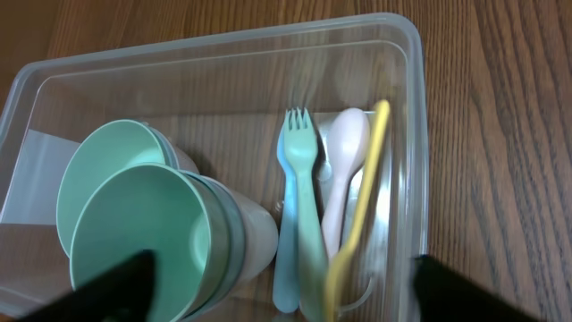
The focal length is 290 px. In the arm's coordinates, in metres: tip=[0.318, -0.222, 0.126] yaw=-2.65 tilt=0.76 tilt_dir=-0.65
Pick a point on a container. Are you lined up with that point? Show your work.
Container: pixel (211, 88)
Spot straight below the gripper: (348, 245)
Offset right in the picture ≈ -0.099 m
Offset up in the picture ≈ 0.120 m
Picture right, in the arm's axes = (cos(yaw), sin(yaw)) = (cos(-2.65), sin(-2.65)) = (-0.882, -0.472)
Picture up, in the arm's axes = (-sin(yaw), cos(yaw)) = (0.472, -0.882)
Move = offset right × picture right + offset up × picture up = -0.099 × (-0.882, -0.472) + 0.120 × (0.472, -0.882) = (0.144, -0.059) m
New position = tip + move = (0.318, -0.222) + (0.144, -0.059) = (0.462, -0.281) m
Length of the move = √(0.144² + (-0.059)²) = 0.156 m
Lined up (within 0.02 m)? 0.156 ≥ 0.02, so no
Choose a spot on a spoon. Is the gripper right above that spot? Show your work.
Spoon: pixel (349, 134)
Spot straight below the gripper: (348, 245)
Offset right in the picture ≈ 0.003 m
Offset up in the picture ≈ 0.080 m
Picture right, in the arm's axes = (cos(yaw), sin(yaw)) = (cos(-2.65), sin(-2.65)) = (-0.882, -0.472)
Picture up, in the arm's axes = (-sin(yaw), cos(yaw)) = (0.472, -0.882)
Move = offset right × picture right + offset up × picture up = 0.003 × (-0.882, -0.472) + 0.080 × (0.472, -0.882) = (0.035, -0.072) m
New position = tip + move = (0.318, -0.222) + (0.035, -0.072) = (0.353, -0.294) m
Length of the move = √(0.035² + (-0.072)²) = 0.080 m
Lined up (within 0.02 m)? 0.080 ≥ 0.02, so no
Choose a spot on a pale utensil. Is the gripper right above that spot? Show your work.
Pale utensil: pixel (336, 276)
Spot straight below the gripper: (348, 245)
Offset right in the picture ≈ -0.008 m
Offset up in the picture ≈ -0.021 m
Picture right, in the arm's axes = (cos(yaw), sin(yaw)) = (cos(-2.65), sin(-2.65)) = (-0.882, -0.472)
Picture up, in the arm's axes = (-sin(yaw), cos(yaw)) = (0.472, -0.882)
Move = offset right × picture right + offset up × picture up = -0.008 × (-0.882, -0.472) + (-0.021) × (0.472, -0.882) = (-0.003, 0.022) m
New position = tip + move = (0.318, -0.222) + (-0.003, 0.022) = (0.315, -0.200) m
Length of the move = √((-0.003)² + 0.022²) = 0.022 m
Lined up (within 0.02 m)? 0.022 ≥ 0.02, so no
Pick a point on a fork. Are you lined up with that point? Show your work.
Fork: pixel (300, 141)
Spot straight below the gripper: (348, 245)
Offset right in the picture ≈ -0.035 m
Offset up in the picture ≈ 0.077 m
Picture right, in the arm's axes = (cos(yaw), sin(yaw)) = (cos(-2.65), sin(-2.65)) = (-0.882, -0.472)
Picture up, in the arm's axes = (-sin(yaw), cos(yaw)) = (0.472, -0.882)
Move = offset right × picture right + offset up × picture up = -0.035 × (-0.882, -0.472) + 0.077 × (0.472, -0.882) = (0.067, -0.051) m
New position = tip + move = (0.318, -0.222) + (0.067, -0.051) = (0.385, -0.273) m
Length of the move = √(0.067² + (-0.051)²) = 0.084 m
Lined up (within 0.02 m)? 0.084 ≥ 0.02, so no
